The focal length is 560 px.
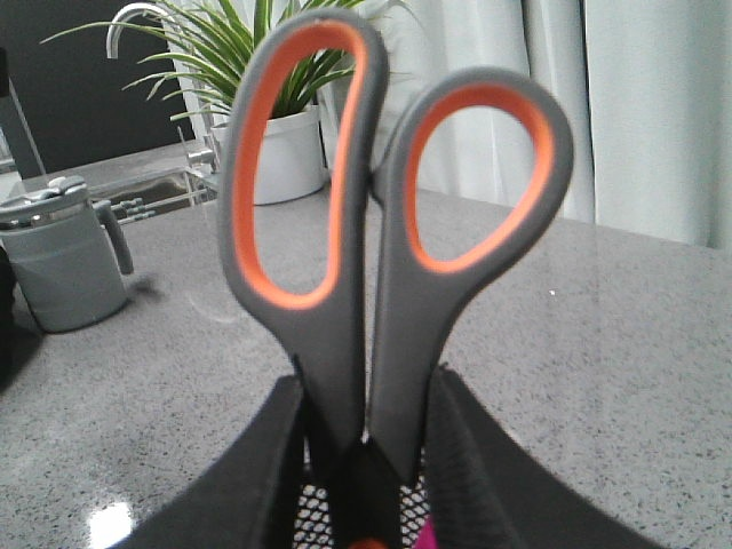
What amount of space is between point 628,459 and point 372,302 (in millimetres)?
243

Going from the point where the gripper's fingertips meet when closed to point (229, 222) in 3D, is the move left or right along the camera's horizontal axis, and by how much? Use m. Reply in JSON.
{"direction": "left", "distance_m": 0.028}

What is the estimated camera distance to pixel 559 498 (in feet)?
0.230

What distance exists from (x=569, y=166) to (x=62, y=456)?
363mm

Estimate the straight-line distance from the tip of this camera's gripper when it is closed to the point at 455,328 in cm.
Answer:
30.9

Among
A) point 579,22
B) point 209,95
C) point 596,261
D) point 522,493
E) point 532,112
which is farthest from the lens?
point 209,95

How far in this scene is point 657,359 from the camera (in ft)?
1.121

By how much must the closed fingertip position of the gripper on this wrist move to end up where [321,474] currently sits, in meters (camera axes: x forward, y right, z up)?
(-0.012, -0.010, -0.008)

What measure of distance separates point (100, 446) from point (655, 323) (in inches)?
14.62

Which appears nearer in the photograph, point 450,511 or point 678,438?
point 450,511

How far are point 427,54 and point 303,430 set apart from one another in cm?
71.4

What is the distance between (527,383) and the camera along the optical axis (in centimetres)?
33.9

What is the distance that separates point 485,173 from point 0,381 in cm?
56.0

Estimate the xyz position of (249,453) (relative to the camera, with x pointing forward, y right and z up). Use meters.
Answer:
(0.083, -0.018, -0.028)

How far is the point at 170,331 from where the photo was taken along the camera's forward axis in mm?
507

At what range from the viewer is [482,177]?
0.725 meters

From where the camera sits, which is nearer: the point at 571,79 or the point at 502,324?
the point at 502,324

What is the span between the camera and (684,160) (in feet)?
1.586

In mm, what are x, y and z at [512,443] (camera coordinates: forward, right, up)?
(84, 21, -27)

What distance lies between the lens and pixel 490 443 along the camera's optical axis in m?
0.084

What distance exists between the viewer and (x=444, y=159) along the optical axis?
0.786 m

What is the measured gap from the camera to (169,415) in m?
0.373

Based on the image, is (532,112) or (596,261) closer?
(532,112)

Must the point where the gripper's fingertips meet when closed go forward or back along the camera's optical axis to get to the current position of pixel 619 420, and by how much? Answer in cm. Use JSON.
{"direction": "forward", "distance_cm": 17.9}

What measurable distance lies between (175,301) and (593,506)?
55.9cm

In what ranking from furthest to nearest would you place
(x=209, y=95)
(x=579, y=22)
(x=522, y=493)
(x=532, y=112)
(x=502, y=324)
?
(x=209, y=95), (x=579, y=22), (x=502, y=324), (x=532, y=112), (x=522, y=493)

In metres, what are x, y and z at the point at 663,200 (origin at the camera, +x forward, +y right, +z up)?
(0.505, 0.262, 0.055)
